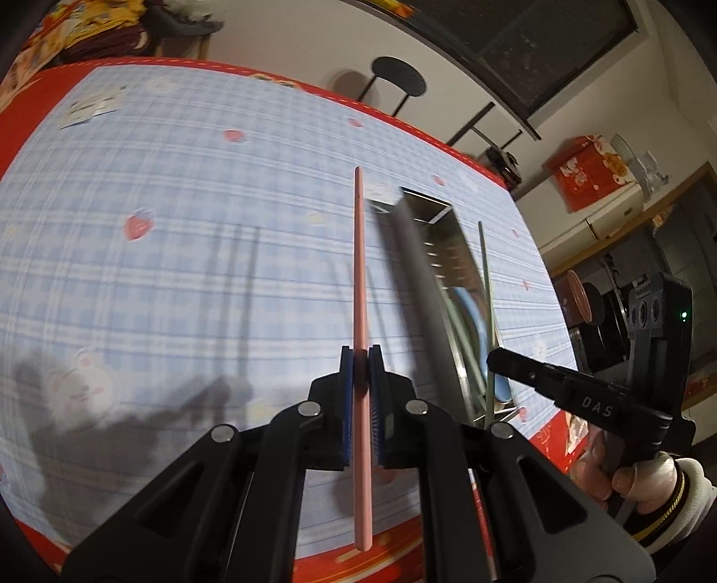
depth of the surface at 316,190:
29.4 cm.
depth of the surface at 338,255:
27.0 cm.
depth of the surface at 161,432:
12.8 cm.
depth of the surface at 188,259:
18.9 cm.
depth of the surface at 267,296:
21.4 cm.
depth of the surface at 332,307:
24.2 cm.
